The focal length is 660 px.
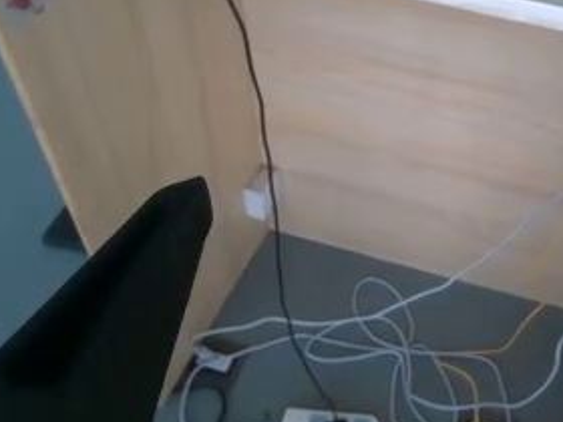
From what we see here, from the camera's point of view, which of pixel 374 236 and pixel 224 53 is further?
pixel 374 236

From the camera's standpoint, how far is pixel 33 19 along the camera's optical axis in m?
0.760

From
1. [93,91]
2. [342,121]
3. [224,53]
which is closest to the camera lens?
[93,91]

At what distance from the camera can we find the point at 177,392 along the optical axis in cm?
133.9

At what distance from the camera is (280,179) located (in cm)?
137.0

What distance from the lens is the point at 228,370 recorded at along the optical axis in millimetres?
1353

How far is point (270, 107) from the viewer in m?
1.234

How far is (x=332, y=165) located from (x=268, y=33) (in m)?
0.290

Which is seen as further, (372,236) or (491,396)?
(372,236)

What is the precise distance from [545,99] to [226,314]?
792 mm

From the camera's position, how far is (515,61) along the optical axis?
3.180 ft

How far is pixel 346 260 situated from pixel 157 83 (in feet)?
2.096

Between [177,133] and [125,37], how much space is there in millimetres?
211

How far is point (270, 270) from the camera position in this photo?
1.487 meters

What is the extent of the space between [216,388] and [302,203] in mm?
404

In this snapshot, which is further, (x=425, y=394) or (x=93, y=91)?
(x=425, y=394)

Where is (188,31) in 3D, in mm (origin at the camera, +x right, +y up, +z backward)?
(-126, 254, -992)

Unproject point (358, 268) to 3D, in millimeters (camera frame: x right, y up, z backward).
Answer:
(173, -127, -1440)

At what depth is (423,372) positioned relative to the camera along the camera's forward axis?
1.269 meters

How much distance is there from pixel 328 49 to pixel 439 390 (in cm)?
66.9

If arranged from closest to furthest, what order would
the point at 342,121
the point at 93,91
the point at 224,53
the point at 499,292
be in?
the point at 93,91, the point at 224,53, the point at 342,121, the point at 499,292

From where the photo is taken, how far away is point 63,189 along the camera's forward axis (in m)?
0.911

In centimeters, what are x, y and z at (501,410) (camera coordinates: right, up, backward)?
(41.6, -38.2, -119.1)
